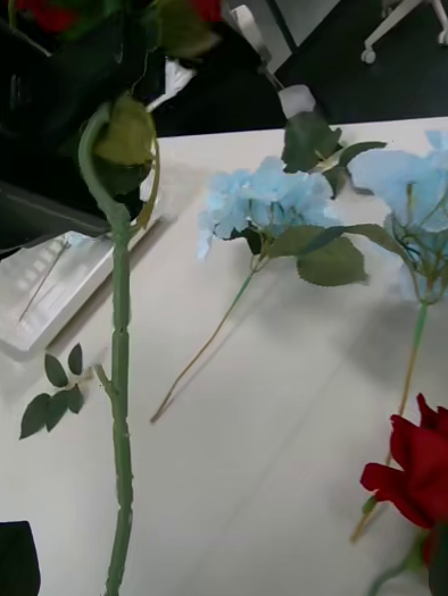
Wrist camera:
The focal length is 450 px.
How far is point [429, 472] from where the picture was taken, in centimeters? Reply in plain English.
The camera is separated from point [429, 472] by 23.8 centimeters.

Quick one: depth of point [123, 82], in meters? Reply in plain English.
The camera sees point [123, 82] at a depth of 0.160 meters.

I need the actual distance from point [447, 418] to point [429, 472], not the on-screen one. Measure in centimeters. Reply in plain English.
Point [447, 418] and point [429, 472] sit about 3.4 centimeters from each other.

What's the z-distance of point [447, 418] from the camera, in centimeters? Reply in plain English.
From the lens, point [447, 418] is about 25.3 centimeters away.

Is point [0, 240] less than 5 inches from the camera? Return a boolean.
false

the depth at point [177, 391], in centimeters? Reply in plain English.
The camera is separated from point [177, 391] by 49.0 centimeters.

